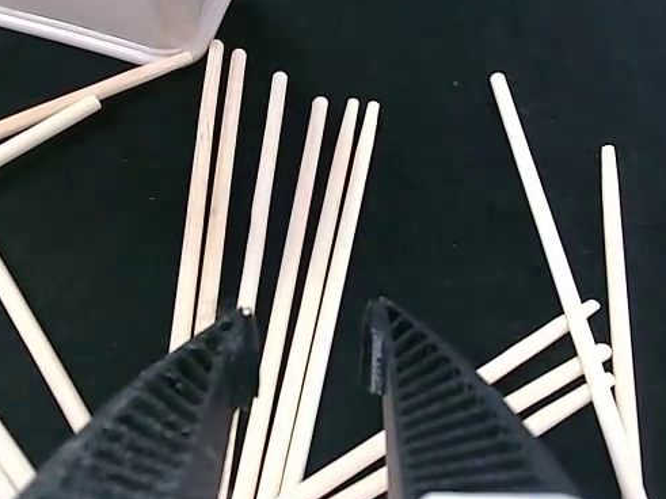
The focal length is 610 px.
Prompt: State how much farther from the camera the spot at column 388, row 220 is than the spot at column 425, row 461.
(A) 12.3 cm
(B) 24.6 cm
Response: (A) 12.3 cm

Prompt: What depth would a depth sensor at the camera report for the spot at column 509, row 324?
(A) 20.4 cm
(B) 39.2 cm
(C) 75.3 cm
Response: (A) 20.4 cm

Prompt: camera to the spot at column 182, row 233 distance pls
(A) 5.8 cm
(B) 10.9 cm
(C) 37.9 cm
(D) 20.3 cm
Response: (D) 20.3 cm

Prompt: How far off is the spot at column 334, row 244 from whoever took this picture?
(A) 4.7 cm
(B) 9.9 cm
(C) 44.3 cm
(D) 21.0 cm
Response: (D) 21.0 cm

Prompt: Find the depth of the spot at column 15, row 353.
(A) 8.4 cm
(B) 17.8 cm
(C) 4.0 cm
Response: (B) 17.8 cm

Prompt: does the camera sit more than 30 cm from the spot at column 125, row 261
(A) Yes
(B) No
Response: (B) No

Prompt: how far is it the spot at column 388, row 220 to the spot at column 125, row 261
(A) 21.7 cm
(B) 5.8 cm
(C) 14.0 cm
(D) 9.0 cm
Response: (D) 9.0 cm

